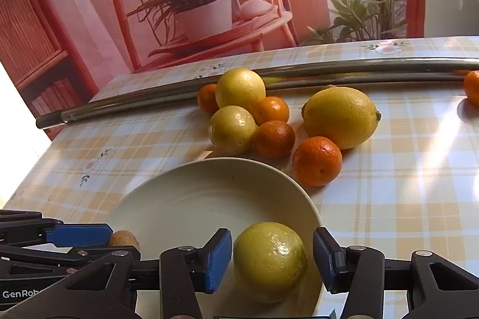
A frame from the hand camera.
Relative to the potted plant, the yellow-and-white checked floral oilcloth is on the right in the image.
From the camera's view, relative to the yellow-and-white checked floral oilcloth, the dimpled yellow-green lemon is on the left.
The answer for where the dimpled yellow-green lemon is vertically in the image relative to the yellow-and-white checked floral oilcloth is down.
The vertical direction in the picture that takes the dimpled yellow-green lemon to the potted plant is up.
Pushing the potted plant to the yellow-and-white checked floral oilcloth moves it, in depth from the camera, closer
